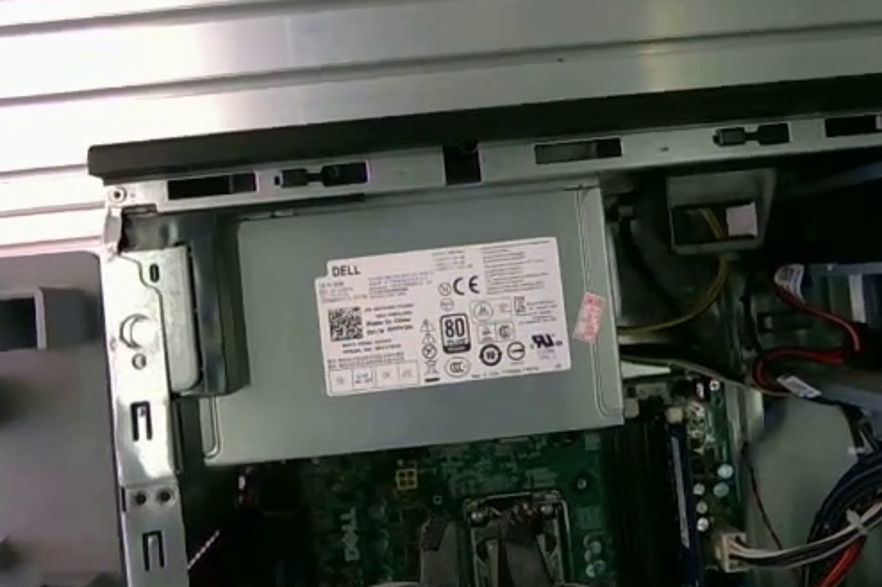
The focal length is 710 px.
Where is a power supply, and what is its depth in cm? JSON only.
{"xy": [416, 329], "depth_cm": 22.4}
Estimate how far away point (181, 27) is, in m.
0.380
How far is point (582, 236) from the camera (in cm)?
22.6
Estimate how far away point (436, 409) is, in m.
0.223
